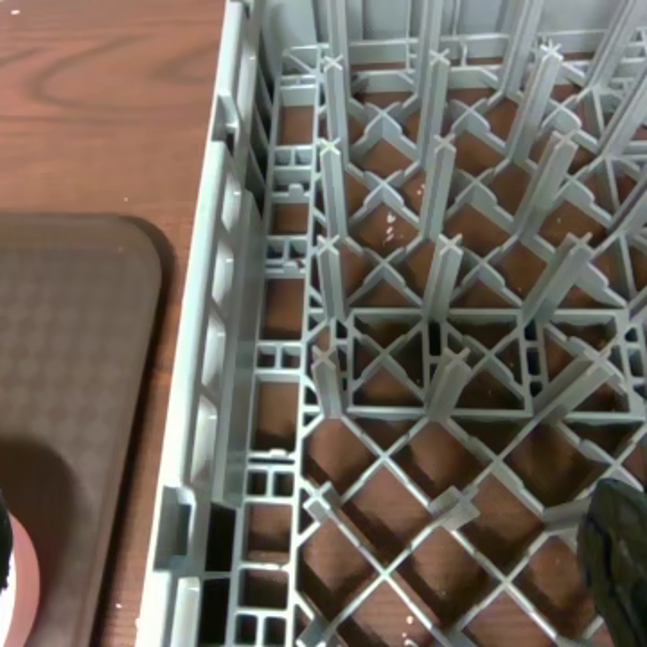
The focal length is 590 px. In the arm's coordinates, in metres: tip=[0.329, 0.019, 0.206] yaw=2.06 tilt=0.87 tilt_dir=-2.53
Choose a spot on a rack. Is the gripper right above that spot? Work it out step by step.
Rack: pixel (437, 324)
Where the gripper would land: (347, 573)
Error right in the picture ≈ 0.053 m
Error up in the picture ≈ 0.123 m
Picture right, in the arm's axes = (cos(yaw), sin(yaw)) = (cos(2.06), sin(2.06)) = (-0.470, 0.883)
Picture up, in the arm's axes = (-sin(yaw), cos(yaw)) = (-0.883, -0.470)
Move = error right · picture right + error up · picture up = 0.053 · (-0.470, 0.883) + 0.123 · (-0.883, -0.470) = (-0.134, -0.011) m
New position = tip + move = (0.329, 0.019) + (-0.134, -0.011) = (0.195, 0.008) m
Length of the move = √((-0.134)² + (-0.011)²) = 0.134 m
Lined up (within 0.02 m)? 0.134 ≥ 0.02, so no
